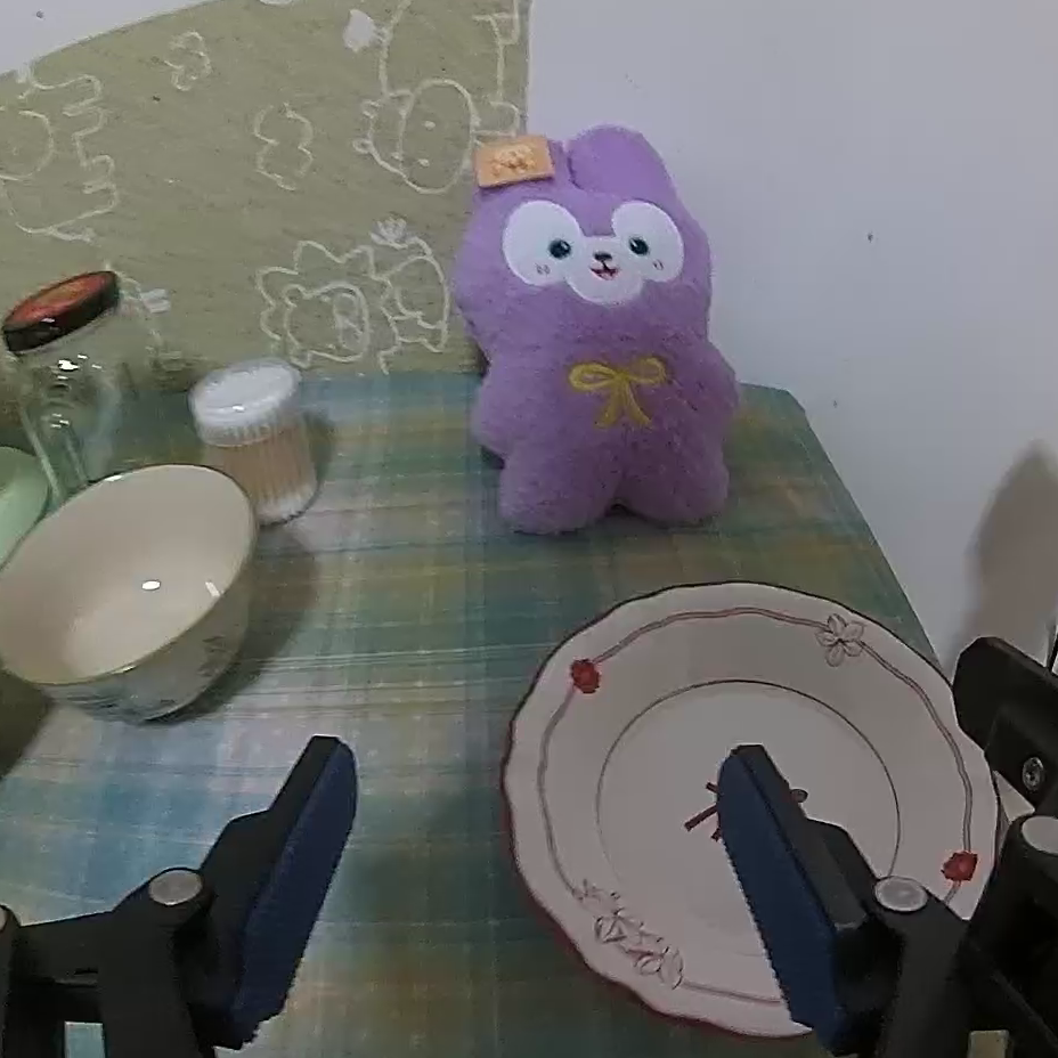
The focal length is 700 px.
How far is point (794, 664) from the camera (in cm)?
26.8
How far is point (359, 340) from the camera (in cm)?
43.7
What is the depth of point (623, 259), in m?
0.313
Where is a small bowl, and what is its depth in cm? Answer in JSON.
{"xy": [122, 602], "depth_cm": 28.1}
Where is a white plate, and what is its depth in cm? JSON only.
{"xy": [628, 721], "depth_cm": 25.9}
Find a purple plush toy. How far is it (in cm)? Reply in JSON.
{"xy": [610, 397], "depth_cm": 31.6}
